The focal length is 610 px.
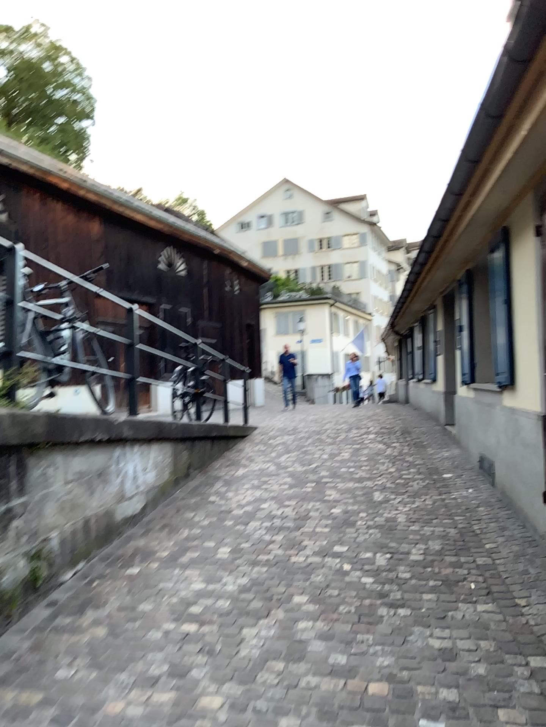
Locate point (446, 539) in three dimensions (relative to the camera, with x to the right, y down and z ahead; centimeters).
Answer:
(121, 128, 420)

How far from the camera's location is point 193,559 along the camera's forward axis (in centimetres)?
397

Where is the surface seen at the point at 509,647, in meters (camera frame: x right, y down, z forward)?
(1.09, 1.34, 2.78)

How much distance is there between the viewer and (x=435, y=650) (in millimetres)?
2760

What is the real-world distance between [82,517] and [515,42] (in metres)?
3.62

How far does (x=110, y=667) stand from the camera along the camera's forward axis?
268 centimetres

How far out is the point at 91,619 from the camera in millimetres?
3133

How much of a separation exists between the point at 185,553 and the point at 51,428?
1266mm

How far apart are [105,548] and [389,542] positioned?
1987mm

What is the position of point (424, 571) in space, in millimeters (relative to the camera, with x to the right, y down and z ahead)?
(919, 1303, 3664)

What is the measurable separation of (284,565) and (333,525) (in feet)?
2.88

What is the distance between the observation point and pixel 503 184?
400 centimetres

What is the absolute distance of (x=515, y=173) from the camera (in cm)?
376

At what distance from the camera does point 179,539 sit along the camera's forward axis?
173 inches

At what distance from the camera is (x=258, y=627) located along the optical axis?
9.90ft

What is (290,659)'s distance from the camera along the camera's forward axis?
8.95 ft
